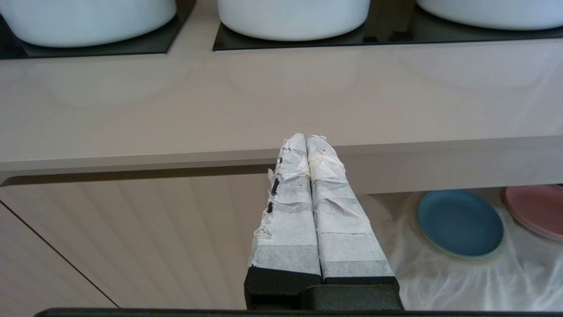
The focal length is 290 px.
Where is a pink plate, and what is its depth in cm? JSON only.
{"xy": [534, 210], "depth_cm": 74.2}
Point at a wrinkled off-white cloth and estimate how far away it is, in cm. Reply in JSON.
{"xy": [444, 281], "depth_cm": 66.0}
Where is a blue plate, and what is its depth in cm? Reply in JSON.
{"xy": [460, 223], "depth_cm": 72.5}
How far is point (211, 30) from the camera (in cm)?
58.9
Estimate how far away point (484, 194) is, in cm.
77.7
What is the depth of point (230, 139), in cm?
33.5
